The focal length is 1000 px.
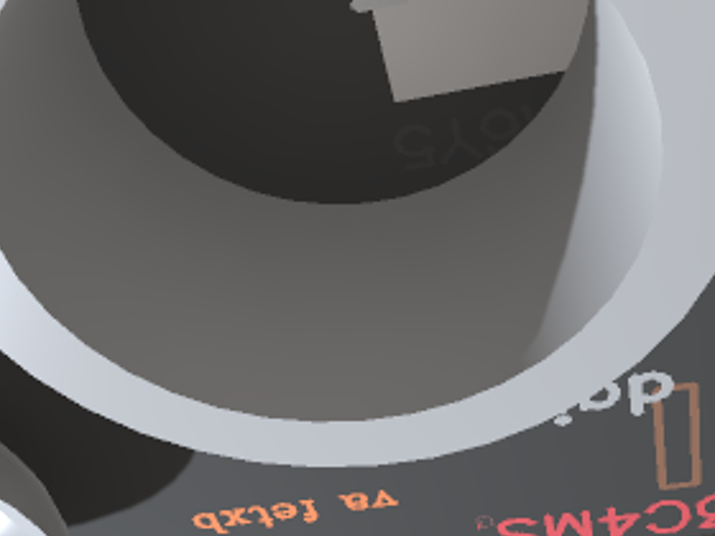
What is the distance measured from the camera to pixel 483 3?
0.148 meters

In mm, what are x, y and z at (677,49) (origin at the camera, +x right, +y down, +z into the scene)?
(32, -22, 99)

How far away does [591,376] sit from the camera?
130 mm

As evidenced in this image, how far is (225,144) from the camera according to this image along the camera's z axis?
0.165 metres

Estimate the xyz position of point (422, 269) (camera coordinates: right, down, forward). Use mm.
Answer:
(10, 0, 156)

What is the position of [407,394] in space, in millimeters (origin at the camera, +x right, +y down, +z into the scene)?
(7, 17, 139)

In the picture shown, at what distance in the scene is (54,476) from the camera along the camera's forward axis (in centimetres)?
22.5

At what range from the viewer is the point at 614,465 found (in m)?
0.220

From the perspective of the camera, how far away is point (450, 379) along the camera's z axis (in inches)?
5.41

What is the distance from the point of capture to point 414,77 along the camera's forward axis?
156mm

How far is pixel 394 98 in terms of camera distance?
0.521ft

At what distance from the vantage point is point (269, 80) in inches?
6.18
